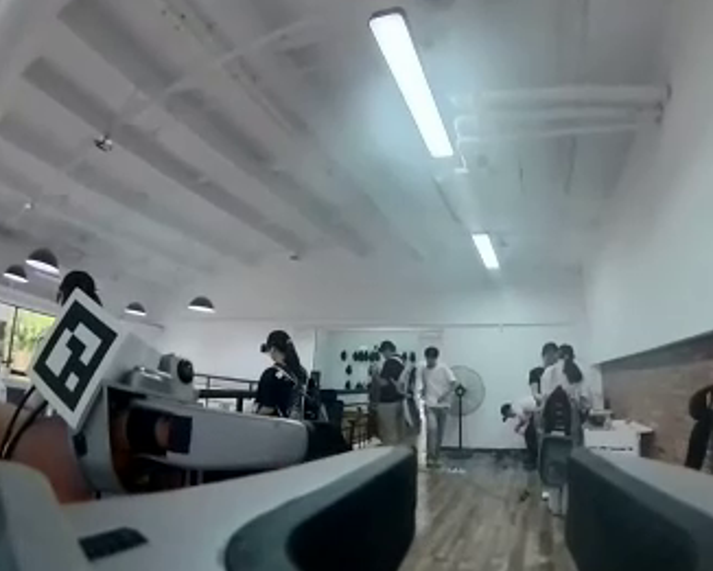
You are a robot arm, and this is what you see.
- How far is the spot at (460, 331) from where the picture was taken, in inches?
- Somewhere near 195.5 in.
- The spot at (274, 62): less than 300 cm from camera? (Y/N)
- Y
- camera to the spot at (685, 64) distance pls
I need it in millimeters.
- About 857 mm from the camera.
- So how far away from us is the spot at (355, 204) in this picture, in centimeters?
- It's about 424.2 cm away.
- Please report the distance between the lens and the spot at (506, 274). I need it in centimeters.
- 477.4 cm, roughly.
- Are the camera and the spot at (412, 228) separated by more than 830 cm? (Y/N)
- N
